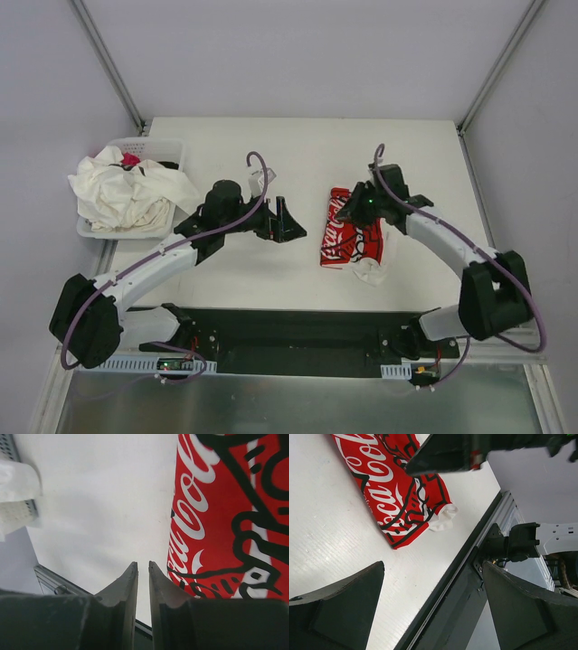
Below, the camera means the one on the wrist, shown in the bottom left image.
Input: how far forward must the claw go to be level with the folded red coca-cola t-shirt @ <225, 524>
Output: 3.0 cm.
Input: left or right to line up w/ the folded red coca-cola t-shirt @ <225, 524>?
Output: Right.
